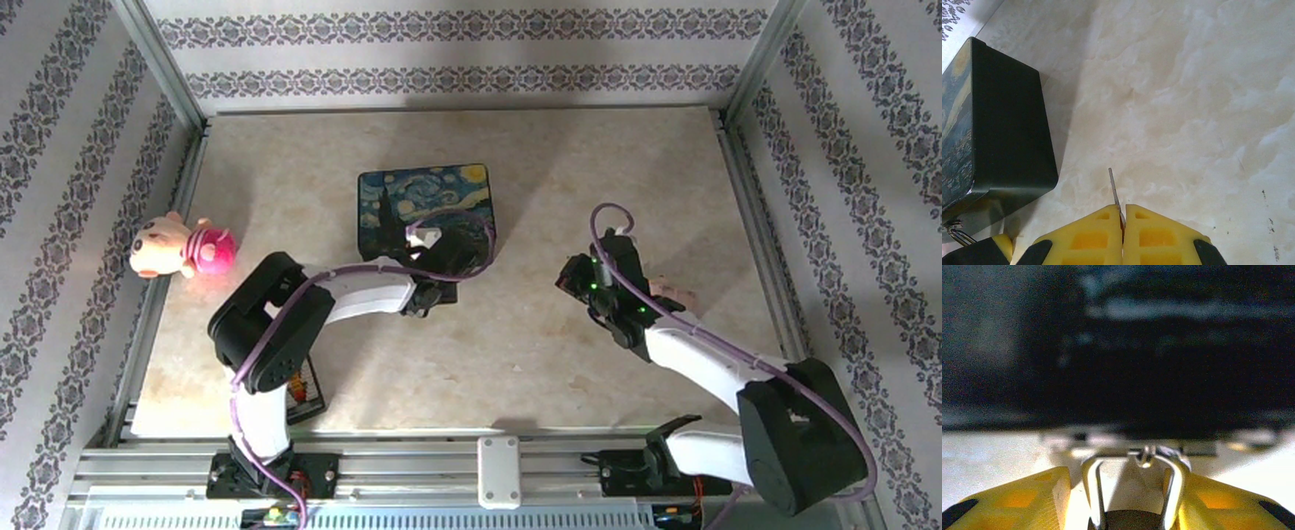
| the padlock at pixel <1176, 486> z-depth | 74 mm |
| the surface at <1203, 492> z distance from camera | 71 mm |
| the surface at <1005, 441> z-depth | 98 mm |
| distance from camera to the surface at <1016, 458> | 97 mm |
